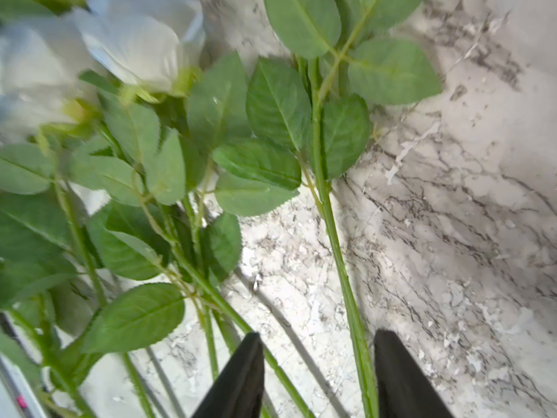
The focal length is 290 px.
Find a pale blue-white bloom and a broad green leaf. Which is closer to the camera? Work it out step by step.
Pale blue-white bloom: pixel (141, 30), depth ≈ 14.8 cm
Broad green leaf: pixel (144, 315), depth ≈ 17.4 cm
Comparison: 14.8 < 17.4
Closer to the camera: pale blue-white bloom
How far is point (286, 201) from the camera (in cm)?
18.4
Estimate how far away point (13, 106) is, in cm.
15.6
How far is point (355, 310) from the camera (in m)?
0.160
